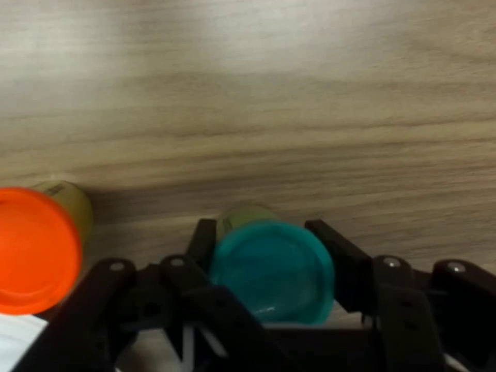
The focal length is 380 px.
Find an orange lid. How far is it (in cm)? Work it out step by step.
Location: (12, 249)
Edges: (12, 187), (12, 314)
Span in pixels = 314 - 187 = 127 px
Real span: about 5.0 cm
Depth = focal length * real span / span in pixels = 380 * 5.0 / 127 = 15.0 cm
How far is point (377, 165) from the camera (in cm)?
19.3
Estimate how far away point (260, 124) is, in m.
0.188
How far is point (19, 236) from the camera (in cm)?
14.5
